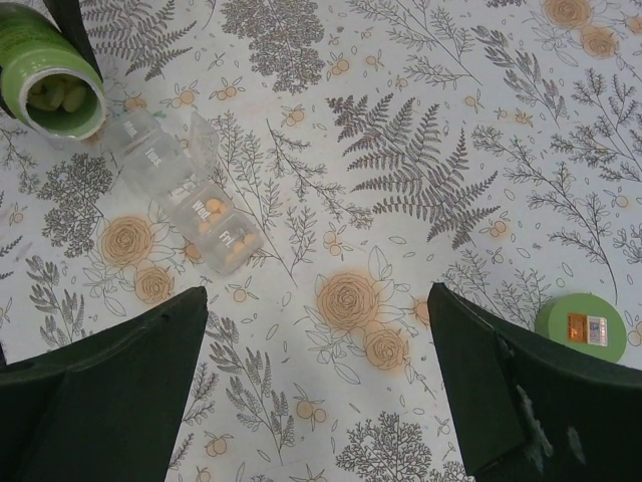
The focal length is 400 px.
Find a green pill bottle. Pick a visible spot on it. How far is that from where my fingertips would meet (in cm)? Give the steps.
Where the fingertips would meet: at (317, 296), depth ≈ 14.9 cm
Green pill bottle: at (36, 54), depth ≈ 20.2 cm
Ahead = object depth − fingertip depth = 20.2 − 14.9 = 5.3 cm
Right of the fingertips ≈ -14.6 cm
Down from the fingertips ≈ -11.8 cm
Total distance = √(ahead² + right² + down²) = √(5.3² + (-14.6)² + (-11.8)²) = 19.5 cm
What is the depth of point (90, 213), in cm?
30.1
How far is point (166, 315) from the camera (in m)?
0.112
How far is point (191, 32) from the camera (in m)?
0.341
